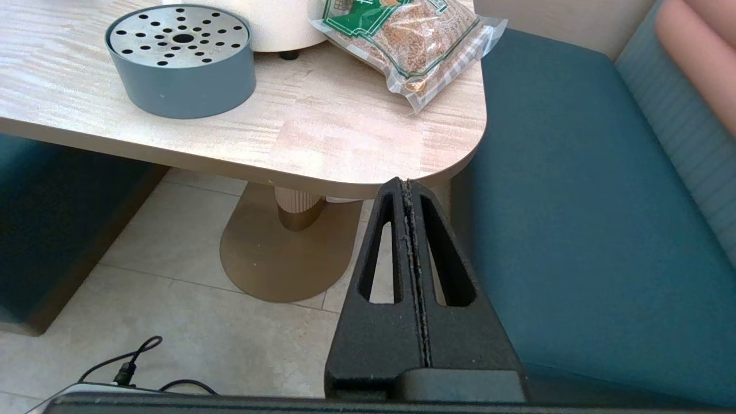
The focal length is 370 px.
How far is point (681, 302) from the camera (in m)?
0.642
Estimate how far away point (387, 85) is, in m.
0.376
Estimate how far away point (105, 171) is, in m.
0.903
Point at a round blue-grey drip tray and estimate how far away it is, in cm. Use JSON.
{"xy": [177, 43], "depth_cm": 32.8}
